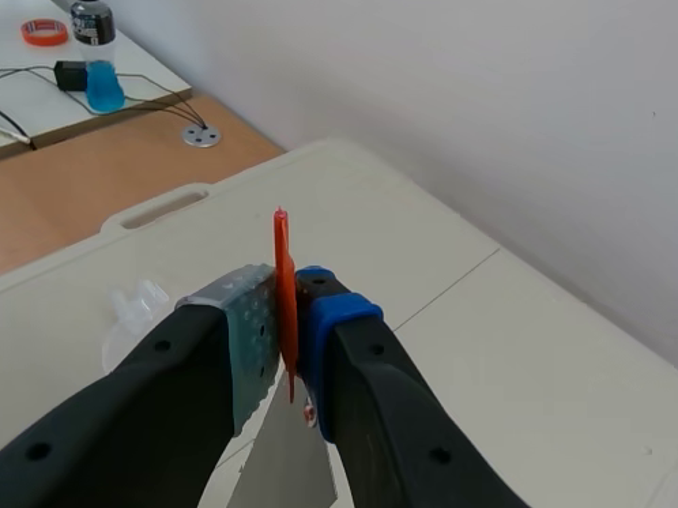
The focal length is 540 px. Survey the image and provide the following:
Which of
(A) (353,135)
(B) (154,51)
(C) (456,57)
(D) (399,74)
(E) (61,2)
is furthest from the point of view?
(E) (61,2)

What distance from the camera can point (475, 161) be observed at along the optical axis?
2.410ft

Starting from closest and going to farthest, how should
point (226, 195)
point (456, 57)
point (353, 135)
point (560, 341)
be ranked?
point (560, 341), point (226, 195), point (456, 57), point (353, 135)

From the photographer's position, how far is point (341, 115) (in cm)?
88.2

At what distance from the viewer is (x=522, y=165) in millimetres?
686

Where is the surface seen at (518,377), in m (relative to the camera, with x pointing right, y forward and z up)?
(0.168, 0.494, -0.116)

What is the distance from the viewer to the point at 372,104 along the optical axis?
82.3 cm

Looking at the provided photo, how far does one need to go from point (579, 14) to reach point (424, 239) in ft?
0.932

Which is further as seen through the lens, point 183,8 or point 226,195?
point 183,8

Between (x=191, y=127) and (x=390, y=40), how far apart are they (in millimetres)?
480

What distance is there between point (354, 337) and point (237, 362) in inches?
1.03

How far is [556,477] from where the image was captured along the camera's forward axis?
0.431 m

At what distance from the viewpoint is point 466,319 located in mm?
536

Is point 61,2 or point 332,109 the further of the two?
point 61,2

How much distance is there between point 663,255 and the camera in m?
0.607

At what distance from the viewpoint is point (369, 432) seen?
77 millimetres

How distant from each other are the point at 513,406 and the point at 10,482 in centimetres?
47.1

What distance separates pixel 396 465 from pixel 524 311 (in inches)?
20.71

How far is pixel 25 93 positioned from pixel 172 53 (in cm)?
30.6

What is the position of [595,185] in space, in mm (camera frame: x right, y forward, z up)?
(303, 629, 80)

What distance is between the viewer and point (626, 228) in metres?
0.624

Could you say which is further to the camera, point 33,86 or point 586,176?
point 33,86

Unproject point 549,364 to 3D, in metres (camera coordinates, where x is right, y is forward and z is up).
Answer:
(0.204, 0.511, -0.107)
